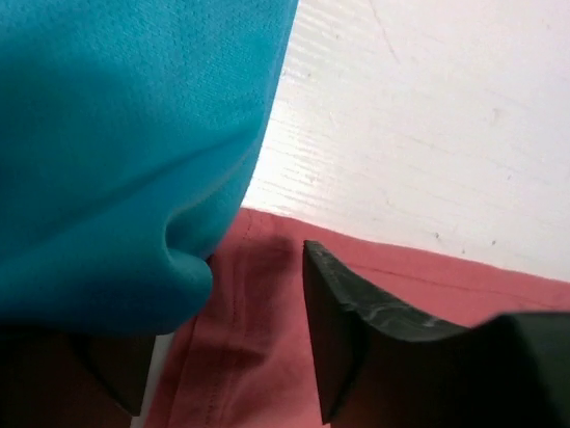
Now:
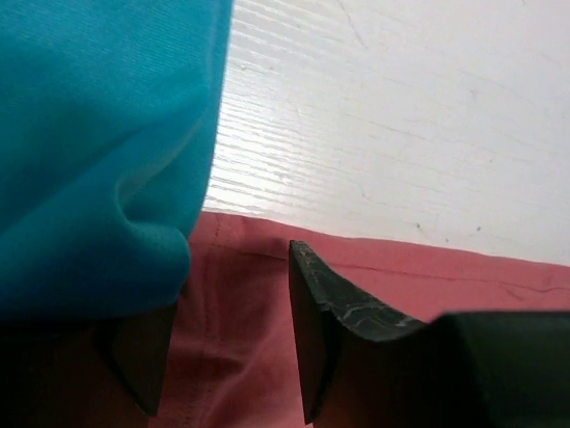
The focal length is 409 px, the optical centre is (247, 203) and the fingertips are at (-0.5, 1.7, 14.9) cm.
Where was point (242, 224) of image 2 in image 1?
[272, 222]
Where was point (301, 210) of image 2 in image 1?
[328, 212]
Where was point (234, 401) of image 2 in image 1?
[255, 392]
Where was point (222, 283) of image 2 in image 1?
[250, 277]
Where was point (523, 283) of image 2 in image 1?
[535, 298]
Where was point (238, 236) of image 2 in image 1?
[268, 232]
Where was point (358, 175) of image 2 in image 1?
[384, 182]
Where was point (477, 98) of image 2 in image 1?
[499, 116]
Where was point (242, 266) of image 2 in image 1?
[268, 263]
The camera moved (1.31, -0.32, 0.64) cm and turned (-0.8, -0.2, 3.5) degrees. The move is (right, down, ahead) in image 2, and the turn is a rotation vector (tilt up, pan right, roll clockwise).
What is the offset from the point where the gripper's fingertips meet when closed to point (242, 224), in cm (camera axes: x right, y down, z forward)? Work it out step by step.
Match in image 1: (272, 222)
Lens distortion: small
Corrected for the turn = (272, 222) rotated by (0.8, 0.2, -3.5) degrees = (274, 215)
Disparity in x = 274 − 242 = 32 px
Pixels from centre = 274 − 247 = 27 px
Depth = (focal length × move right − pixels from centre × move ahead) / disparity = (409 × 1.31 − 27 × 0.64) / 32 = (535.79 − 17.28) / 32 = 518.51 / 32 = 16.2 cm
Right of the camera = (x − centre x) × depth / focal length = (242 − 247) × 16.2 / 409 = -0.2 cm
Down from the camera = (y − centre y) × depth / focal length = (224 − 203) × 16.2 / 409 = 0.8 cm
From the fingertips = (right, down, depth) − fingertips = (-0.2, 0.8, 16.2) − (-0.5, 1.7, 14.9) = (0.3, -0.9, 1.3) cm
Between the fingers? maybe
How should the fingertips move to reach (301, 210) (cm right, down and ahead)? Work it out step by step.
Match in image 1: (328, 212)
Lens distortion: small
Corrected for the turn = (328, 212) rotated by (0.8, 0.2, -3.5) degrees = (330, 201)
Disparity in x = 330 − 301 = 29 px
Pixels from centre = 330 − 247 = 83 px
Depth = (focal length × move right − pixels from centre × move ahead) / disparity = (409 × 1.31 − 83 × 0.64) / 29 = (535.79 − 53.12) / 29 = 482.67 / 29 = 16.6 cm
Right of the camera = (x − centre x) × depth / focal length = (301 − 247) × 16.6 / 409 = 2.2 cm
Down from the camera = (y − centre y) × depth / focal length = (210 − 203) × 16.6 / 409 = 0.3 cm
From the fingertips = (right, down, depth) − fingertips = (2.2, 0.3, 16.6) − (-0.5, 1.7, 14.9) = (2.7, -1.4, 1.7) cm
Between the fingers? no
